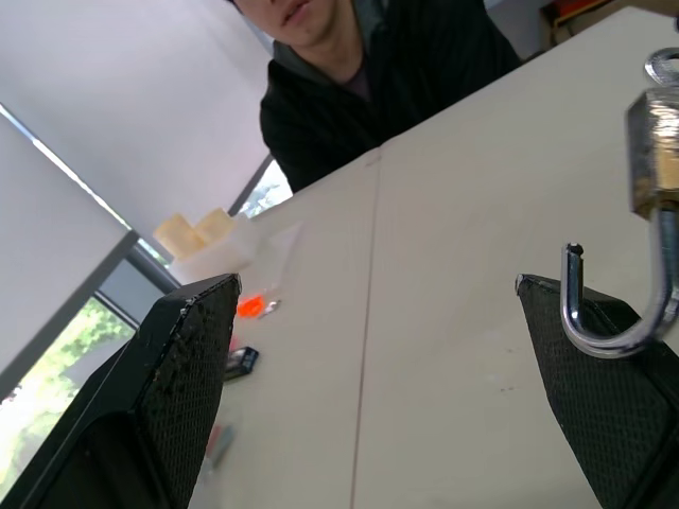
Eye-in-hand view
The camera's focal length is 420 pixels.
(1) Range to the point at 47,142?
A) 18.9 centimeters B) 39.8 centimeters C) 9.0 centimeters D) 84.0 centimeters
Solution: D
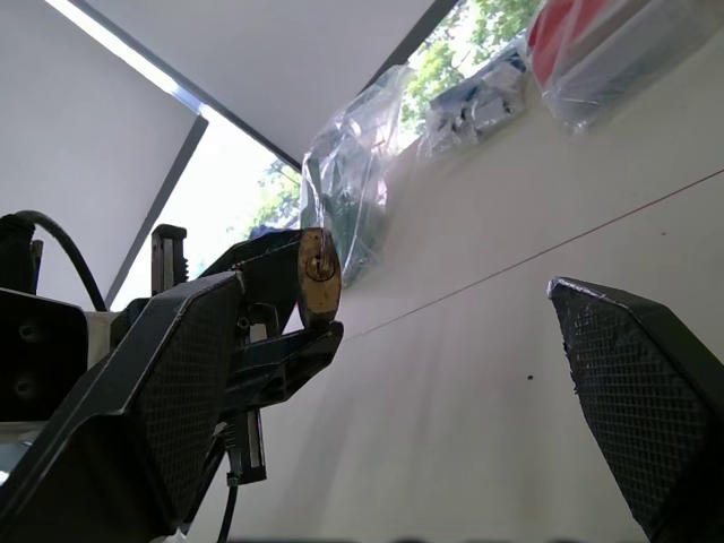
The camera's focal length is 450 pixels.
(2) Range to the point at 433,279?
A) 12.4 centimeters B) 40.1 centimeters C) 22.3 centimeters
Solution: B
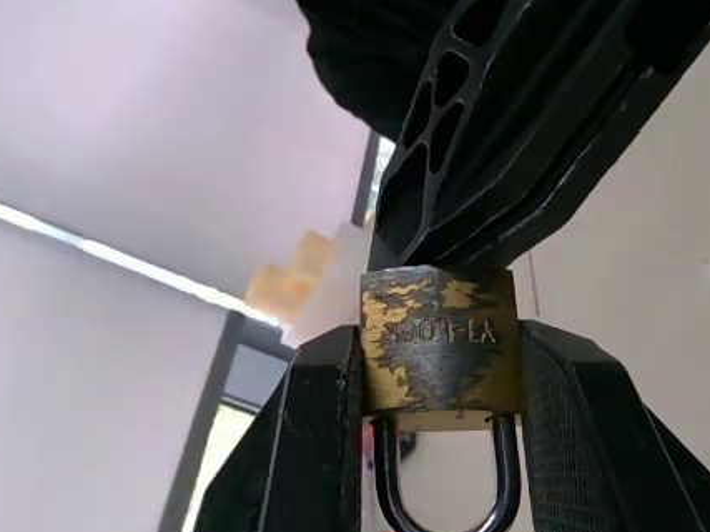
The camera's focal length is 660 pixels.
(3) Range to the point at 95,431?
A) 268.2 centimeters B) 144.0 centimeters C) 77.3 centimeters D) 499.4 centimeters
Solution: C
